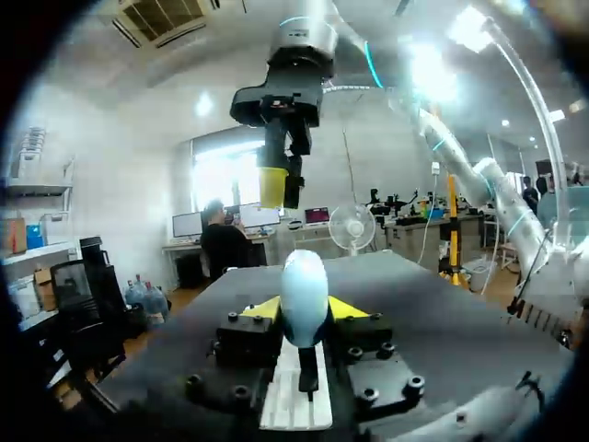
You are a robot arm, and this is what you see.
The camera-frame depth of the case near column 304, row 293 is 0.3 ft.
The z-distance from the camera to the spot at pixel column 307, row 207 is 9.4 ft.
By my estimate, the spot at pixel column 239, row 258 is 5.7 ft from the camera.
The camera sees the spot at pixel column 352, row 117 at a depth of 8.8 ft.
